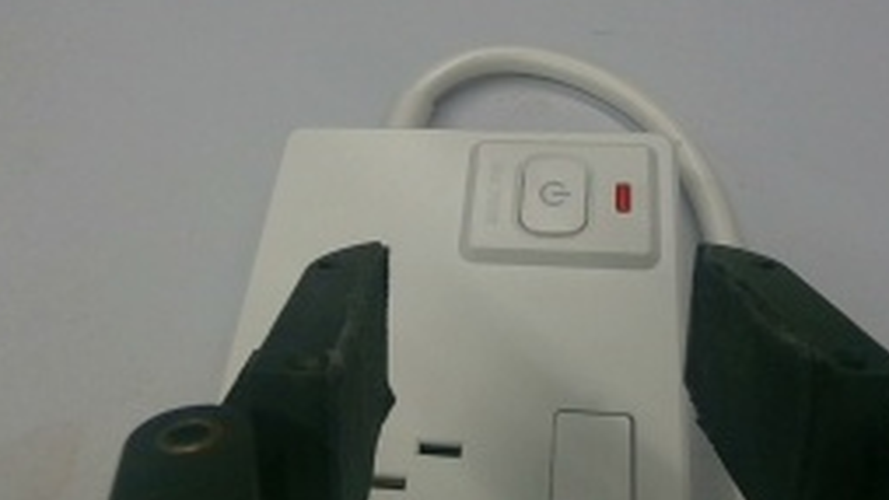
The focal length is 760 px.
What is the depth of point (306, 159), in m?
0.168
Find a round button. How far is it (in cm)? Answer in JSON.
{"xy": [547, 201], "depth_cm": 15.3}
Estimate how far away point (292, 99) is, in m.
0.208
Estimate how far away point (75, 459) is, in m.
0.164
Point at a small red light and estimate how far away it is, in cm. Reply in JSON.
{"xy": [628, 201], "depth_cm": 15.1}
